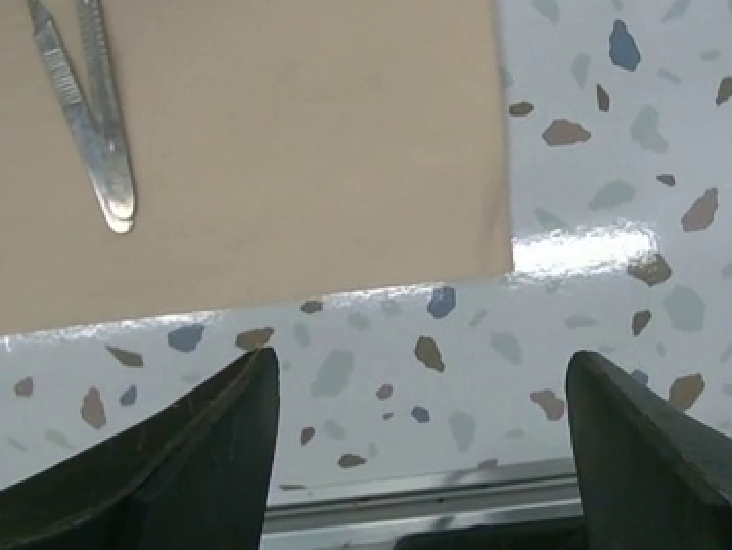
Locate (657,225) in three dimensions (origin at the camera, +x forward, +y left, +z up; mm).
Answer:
(357, -133, 22)

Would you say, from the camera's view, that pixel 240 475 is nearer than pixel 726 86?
Yes

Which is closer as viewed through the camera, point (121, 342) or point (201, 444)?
point (201, 444)

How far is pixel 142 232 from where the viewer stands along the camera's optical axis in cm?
37.1

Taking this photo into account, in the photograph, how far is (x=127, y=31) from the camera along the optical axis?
0.350m

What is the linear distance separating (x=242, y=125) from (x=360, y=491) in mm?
185

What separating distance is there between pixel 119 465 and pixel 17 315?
32.1cm

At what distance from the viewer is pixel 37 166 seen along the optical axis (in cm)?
36.7

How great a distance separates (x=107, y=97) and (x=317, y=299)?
127 millimetres

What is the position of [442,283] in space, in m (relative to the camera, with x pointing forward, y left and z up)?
(0.370, -0.036, -0.004)

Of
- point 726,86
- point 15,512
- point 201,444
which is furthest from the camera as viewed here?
point 726,86

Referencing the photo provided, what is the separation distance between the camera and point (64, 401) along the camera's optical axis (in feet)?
1.303

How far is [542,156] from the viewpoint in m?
0.353

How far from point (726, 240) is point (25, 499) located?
340 millimetres

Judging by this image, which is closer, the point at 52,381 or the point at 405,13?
the point at 405,13

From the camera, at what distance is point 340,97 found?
351 mm

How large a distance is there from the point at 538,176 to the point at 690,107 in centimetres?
7.3

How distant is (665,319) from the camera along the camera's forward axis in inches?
14.47

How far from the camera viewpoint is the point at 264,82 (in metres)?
0.351

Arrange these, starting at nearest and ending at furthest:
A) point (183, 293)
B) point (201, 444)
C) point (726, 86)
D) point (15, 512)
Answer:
point (15, 512) → point (201, 444) → point (726, 86) → point (183, 293)

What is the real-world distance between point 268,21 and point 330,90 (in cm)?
3.8

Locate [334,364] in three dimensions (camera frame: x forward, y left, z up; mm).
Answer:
(384, 14, -42)

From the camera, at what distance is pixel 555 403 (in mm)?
381
